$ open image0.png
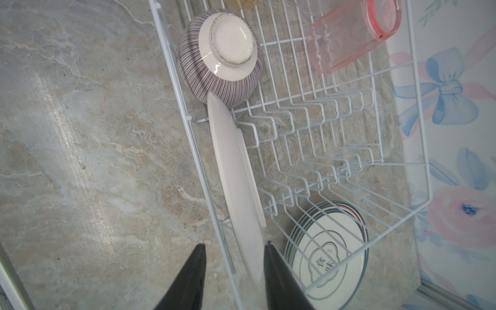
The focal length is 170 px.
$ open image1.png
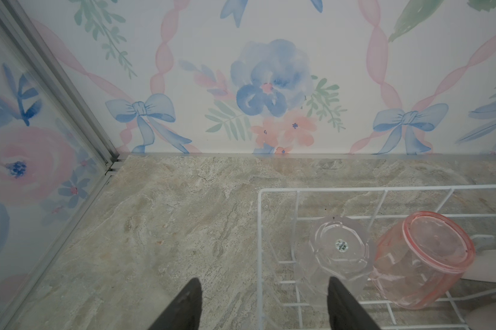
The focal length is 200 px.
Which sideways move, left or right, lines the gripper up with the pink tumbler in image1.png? right
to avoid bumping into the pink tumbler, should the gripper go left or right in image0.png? left
